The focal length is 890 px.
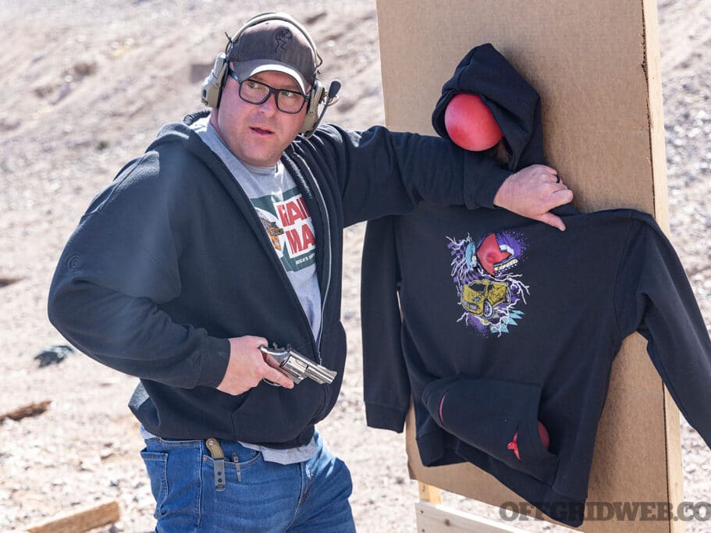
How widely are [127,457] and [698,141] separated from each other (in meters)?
4.11

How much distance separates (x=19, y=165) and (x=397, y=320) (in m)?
9.76

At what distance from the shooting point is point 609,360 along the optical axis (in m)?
2.45

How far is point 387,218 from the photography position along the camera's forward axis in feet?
9.73

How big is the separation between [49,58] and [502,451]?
13118mm

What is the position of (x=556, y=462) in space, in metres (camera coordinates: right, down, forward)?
(0.58, 0.56, 2.58)

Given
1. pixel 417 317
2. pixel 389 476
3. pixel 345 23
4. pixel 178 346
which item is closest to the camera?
pixel 178 346

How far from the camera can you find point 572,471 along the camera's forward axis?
2522mm

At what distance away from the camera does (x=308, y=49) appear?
8.01 feet

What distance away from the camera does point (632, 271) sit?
235cm

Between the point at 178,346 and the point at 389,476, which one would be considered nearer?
the point at 178,346

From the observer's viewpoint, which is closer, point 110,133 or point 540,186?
point 540,186

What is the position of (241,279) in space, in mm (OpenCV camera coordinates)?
(-298, 35, 2340)

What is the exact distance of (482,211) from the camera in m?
2.68

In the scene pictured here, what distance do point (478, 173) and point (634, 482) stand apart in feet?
3.21

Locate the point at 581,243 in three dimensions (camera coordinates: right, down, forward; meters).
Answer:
(0.62, -0.06, 2.45)

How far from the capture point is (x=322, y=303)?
99.0 inches

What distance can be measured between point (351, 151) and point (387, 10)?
1.83 ft

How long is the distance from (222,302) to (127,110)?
9718 millimetres

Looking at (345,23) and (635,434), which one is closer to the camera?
(635,434)

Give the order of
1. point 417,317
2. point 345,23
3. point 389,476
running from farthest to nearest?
point 345,23
point 389,476
point 417,317

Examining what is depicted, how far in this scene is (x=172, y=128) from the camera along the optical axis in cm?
236

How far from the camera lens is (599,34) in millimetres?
2334
